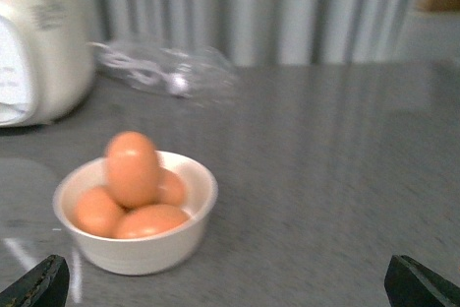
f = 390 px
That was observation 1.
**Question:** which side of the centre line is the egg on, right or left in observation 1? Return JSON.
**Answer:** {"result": "left"}

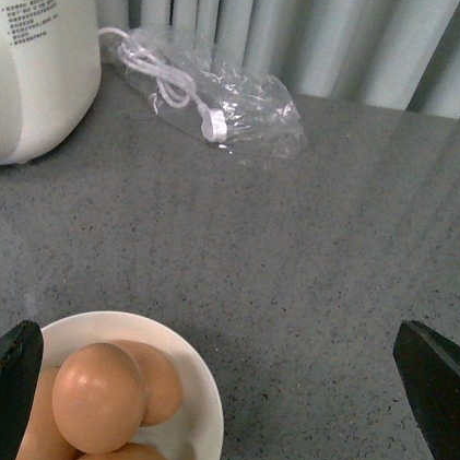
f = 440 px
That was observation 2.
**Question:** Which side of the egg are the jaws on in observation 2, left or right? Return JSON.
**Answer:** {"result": "right"}

